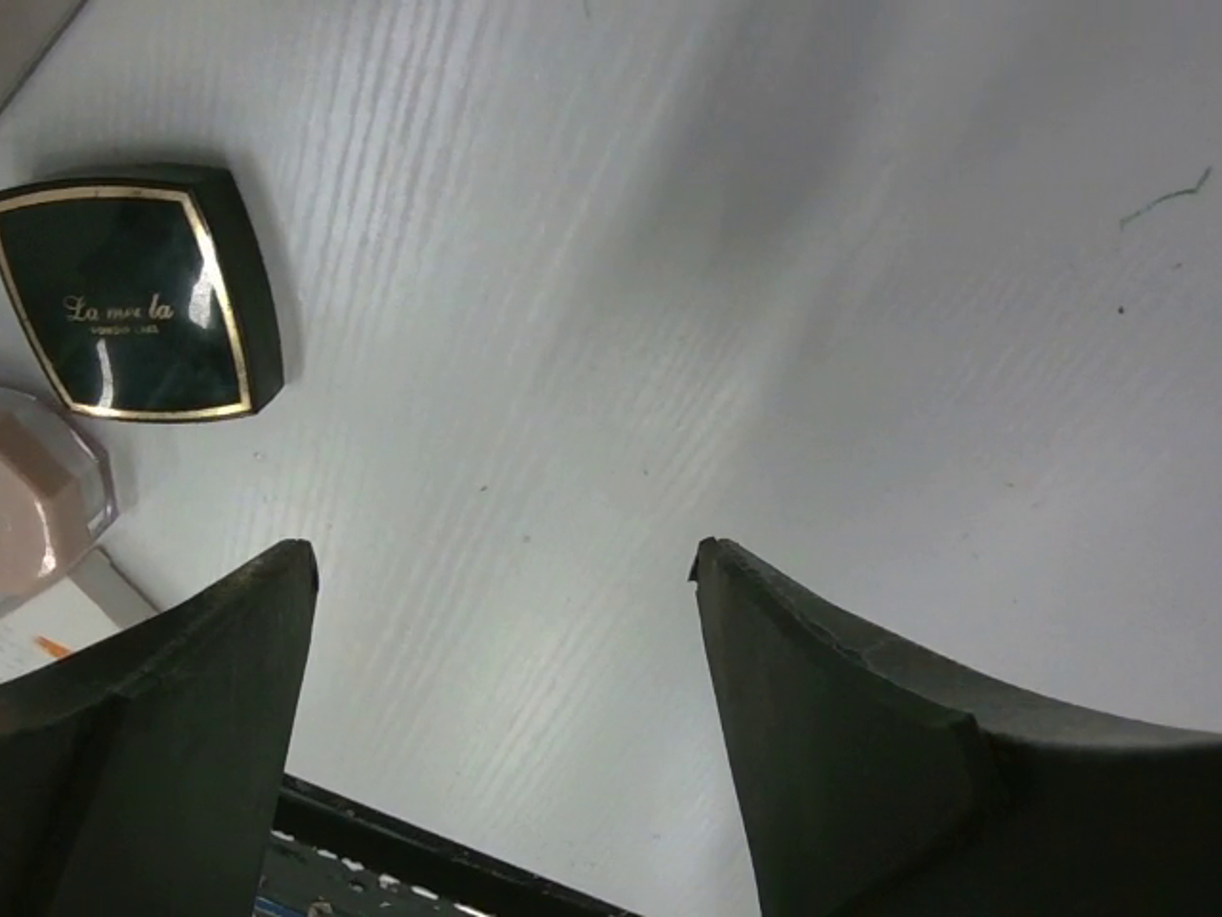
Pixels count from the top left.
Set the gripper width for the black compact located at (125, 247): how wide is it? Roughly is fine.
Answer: The width of the black compact located at (125, 247) is 7 cm.
